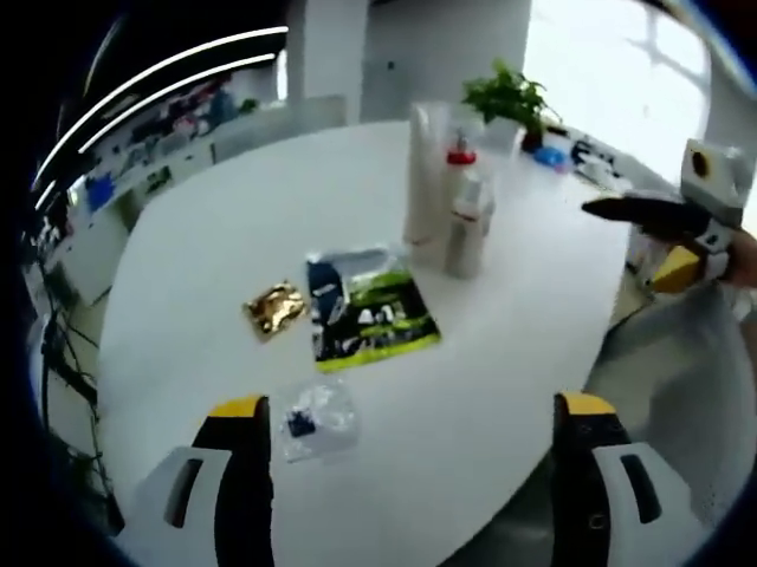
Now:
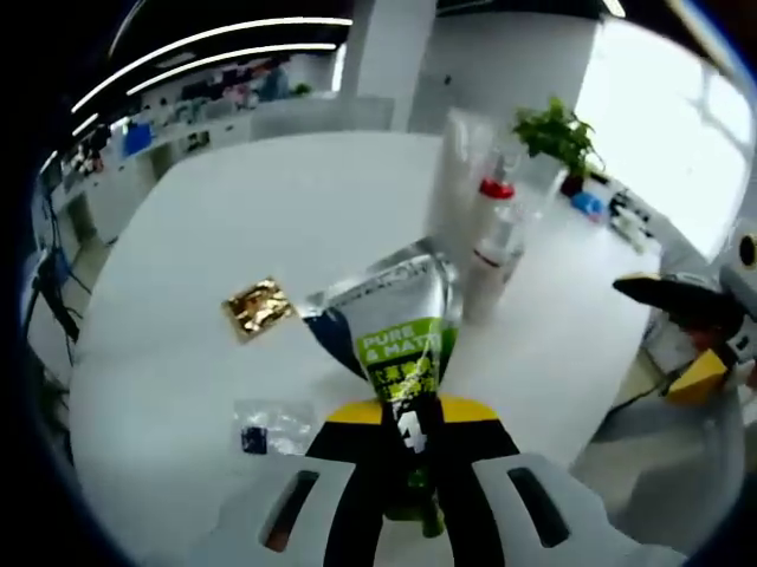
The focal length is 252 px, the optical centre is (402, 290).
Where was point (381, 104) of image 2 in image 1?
[331, 102]
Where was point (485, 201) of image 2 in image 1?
[453, 168]
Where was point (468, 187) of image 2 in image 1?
[437, 159]
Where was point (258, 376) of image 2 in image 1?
[289, 363]
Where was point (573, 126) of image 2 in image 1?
[522, 87]
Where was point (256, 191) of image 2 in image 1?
[237, 208]
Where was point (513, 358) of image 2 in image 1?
[508, 299]
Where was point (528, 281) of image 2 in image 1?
[506, 234]
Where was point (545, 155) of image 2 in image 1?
[501, 118]
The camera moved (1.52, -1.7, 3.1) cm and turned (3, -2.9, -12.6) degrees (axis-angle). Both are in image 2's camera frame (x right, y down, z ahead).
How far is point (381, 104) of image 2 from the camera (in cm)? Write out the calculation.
In image 1: (331, 102)
Lens distortion: too large to triangulate
Depth by eye: about 151.4 cm
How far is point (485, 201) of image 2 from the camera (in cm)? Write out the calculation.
In image 1: (453, 168)
Lens distortion: too large to triangulate
Depth by eye: about 20.7 cm
